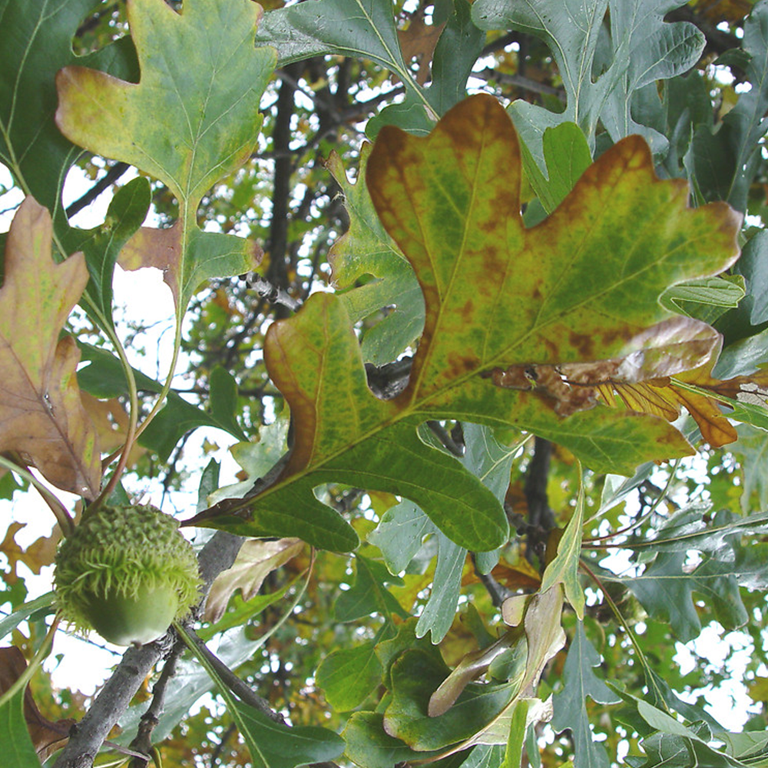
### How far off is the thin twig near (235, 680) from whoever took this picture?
roughly 294 mm

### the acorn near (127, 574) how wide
roughly 32 mm

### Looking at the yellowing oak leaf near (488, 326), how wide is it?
roughly 83 mm

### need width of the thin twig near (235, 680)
roughly 4 mm

